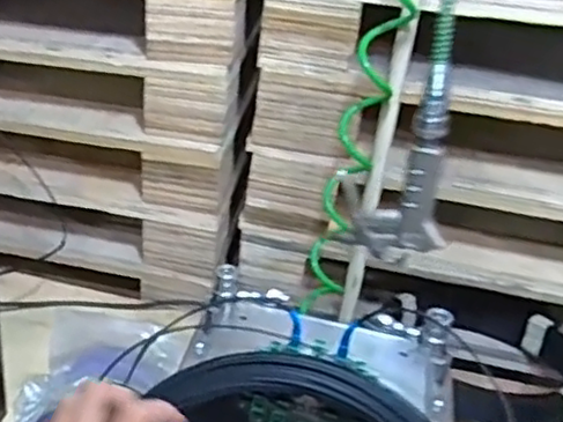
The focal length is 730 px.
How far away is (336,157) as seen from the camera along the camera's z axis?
101.8cm

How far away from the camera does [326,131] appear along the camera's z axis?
1002mm

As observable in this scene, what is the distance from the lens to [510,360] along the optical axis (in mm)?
1115

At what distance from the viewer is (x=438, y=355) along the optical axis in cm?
62.1

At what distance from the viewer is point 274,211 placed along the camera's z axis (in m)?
1.057

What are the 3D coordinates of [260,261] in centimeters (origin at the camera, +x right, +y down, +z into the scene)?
(-3.9, 7.7, 113.5)

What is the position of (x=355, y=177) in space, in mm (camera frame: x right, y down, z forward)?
(91, -46, 990)

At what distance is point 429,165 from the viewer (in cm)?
60.6

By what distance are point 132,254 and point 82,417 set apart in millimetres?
753

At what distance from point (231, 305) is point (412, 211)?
0.565 feet

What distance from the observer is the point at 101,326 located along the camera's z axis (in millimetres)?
801

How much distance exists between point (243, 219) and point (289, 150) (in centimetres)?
12.9

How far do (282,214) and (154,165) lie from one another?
20.8cm

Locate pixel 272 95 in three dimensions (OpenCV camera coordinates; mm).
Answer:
(-17, -157, 986)

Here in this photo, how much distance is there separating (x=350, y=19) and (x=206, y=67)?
8.38 inches

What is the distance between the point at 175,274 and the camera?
1190 mm

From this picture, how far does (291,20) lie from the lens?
0.932 meters
